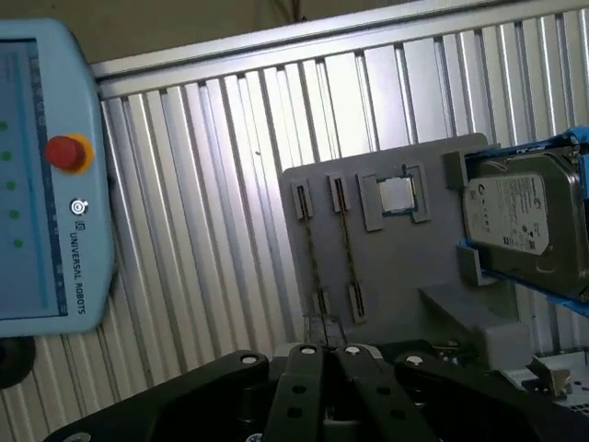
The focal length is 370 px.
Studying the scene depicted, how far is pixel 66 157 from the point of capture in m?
0.318

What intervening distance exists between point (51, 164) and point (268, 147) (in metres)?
0.196

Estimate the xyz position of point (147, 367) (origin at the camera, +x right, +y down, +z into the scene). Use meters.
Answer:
(-0.160, 0.155, 0.393)

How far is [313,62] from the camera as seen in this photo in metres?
0.358

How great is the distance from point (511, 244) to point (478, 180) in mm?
64

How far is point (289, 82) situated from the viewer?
0.361 meters

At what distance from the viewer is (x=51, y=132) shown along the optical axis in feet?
1.094

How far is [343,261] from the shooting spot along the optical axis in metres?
0.369

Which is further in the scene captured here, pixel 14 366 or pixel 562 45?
pixel 14 366

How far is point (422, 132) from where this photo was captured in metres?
0.363

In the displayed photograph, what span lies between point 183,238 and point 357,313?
7.55 inches

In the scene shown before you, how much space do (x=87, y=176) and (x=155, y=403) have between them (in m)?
0.313

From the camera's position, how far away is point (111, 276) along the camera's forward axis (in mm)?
357

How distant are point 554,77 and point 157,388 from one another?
437mm

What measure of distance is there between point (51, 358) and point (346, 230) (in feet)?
1.137

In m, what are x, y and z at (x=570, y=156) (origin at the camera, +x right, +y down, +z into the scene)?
(0.166, -0.042, 0.217)

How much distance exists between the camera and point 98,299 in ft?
1.154

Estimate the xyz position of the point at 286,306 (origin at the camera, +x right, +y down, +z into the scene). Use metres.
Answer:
(-0.009, 0.085, 0.382)

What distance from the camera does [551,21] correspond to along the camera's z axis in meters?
0.351

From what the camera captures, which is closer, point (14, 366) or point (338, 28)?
point (338, 28)
